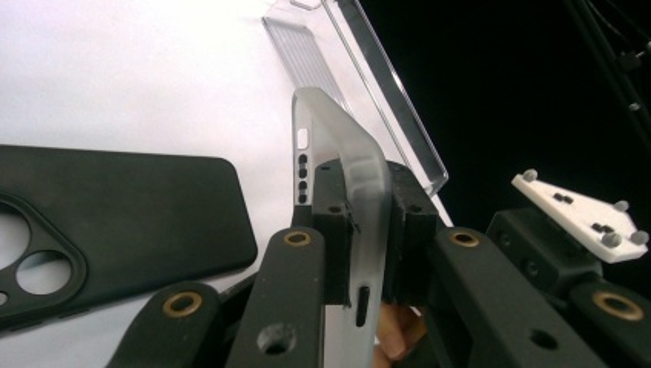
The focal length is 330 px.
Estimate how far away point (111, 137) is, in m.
0.189
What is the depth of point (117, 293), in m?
0.154
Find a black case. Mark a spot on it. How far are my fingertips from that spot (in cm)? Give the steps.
Where the fingertips would meet: pixel (355, 190), depth: about 11.2 cm
Black case: pixel (115, 207), depth: about 16.7 cm
Forward = object depth - fingertip depth = 16.7 - 11.2 = 5.5 cm
Right of the fingertips: about -11.6 cm
Down from the fingertips: about 1.0 cm
Distance = sqrt(forward^2 + right^2 + down^2) = sqrt(5.5^2 + (-11.6)^2 + 1.0^2) = 12.9 cm
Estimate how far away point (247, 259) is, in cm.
21.5
